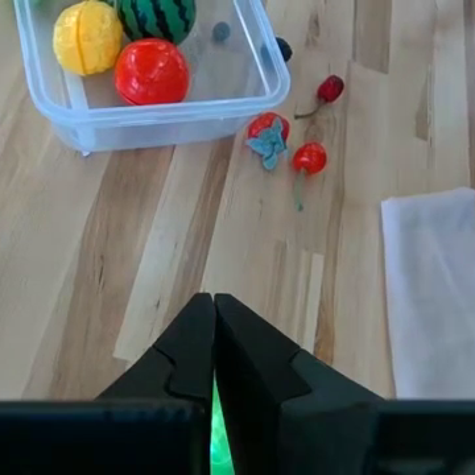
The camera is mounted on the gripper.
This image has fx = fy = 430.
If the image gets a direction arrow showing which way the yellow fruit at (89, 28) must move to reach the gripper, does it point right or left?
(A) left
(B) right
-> (B) right
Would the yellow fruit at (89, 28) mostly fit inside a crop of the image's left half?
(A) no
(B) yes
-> (B) yes
